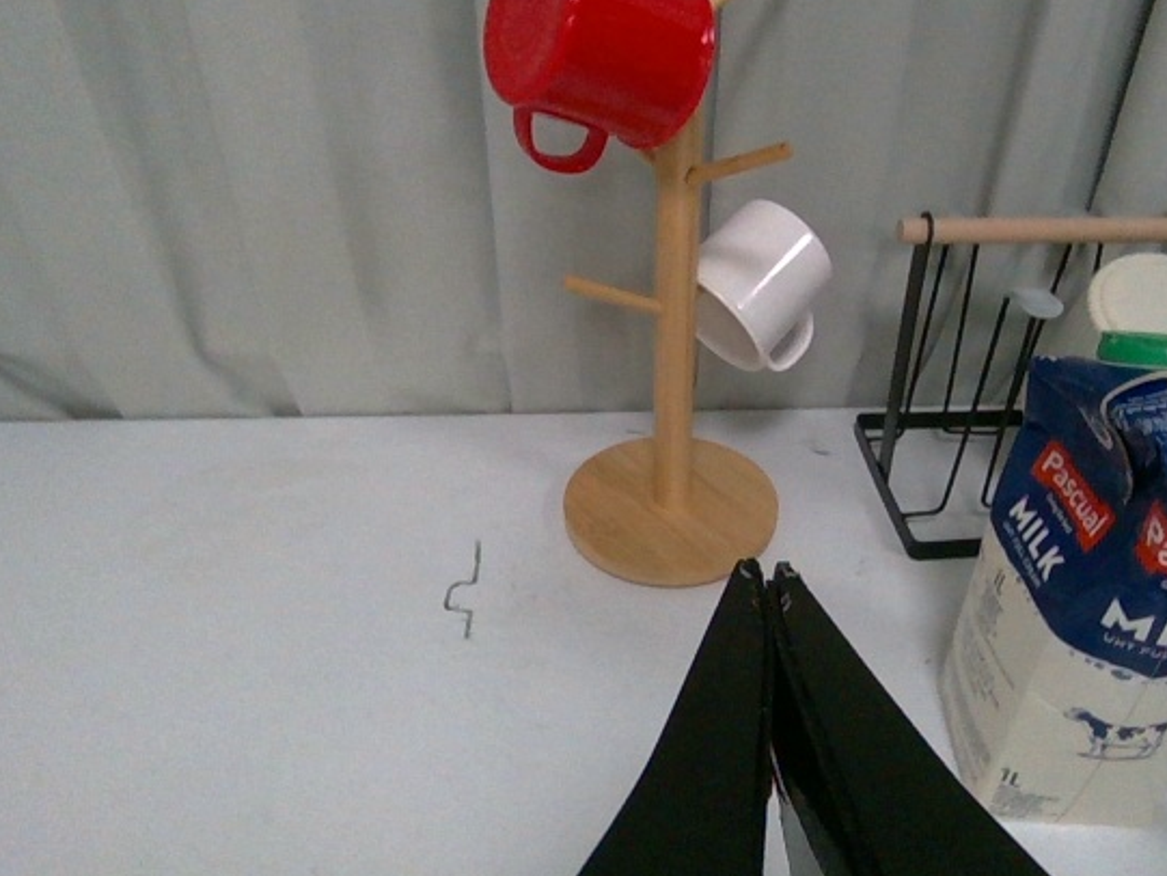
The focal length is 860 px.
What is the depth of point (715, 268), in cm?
44.3
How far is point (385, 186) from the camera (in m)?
0.487
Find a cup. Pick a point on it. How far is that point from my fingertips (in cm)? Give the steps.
Where the fingertips would meet: at (744, 568), depth ≈ 10.2 cm
Cup: at (762, 266), depth ≈ 44.5 cm
Ahead = object depth - fingertip depth = 44.5 - 10.2 = 34.3 cm
Right of the fingertips ≈ 4.0 cm
Down from the fingertips ≈ -8.3 cm
Total distance = √(ahead² + right² + down²) = √(34.3² + 4.0² + (-8.3)²) = 35.5 cm
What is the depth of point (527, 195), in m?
0.482
